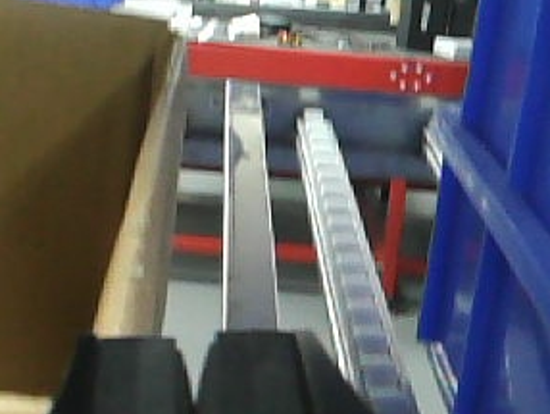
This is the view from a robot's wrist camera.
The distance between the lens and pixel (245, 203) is 794 mm.
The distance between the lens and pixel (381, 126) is 1131 mm.
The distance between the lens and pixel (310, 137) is 1056 mm.
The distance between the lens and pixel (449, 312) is 652 mm.
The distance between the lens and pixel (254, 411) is 97 mm.
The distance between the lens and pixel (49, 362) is 451 mm.
